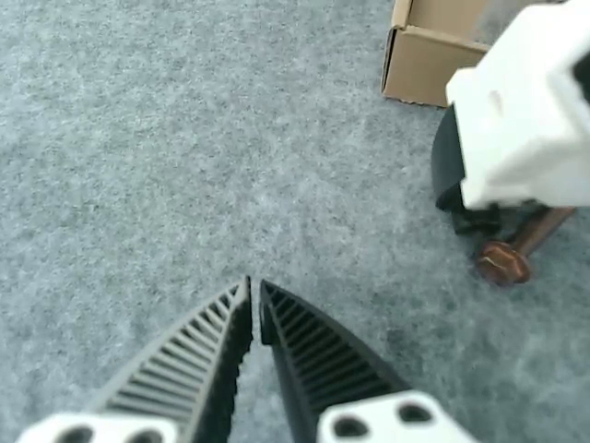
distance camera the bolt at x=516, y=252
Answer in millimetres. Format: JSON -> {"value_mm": 160}
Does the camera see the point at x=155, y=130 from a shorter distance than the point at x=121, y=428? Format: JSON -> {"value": false}
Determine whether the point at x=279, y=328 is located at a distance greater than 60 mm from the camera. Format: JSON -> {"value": true}
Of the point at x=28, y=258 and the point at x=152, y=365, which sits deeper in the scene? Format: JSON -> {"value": "point at x=28, y=258"}
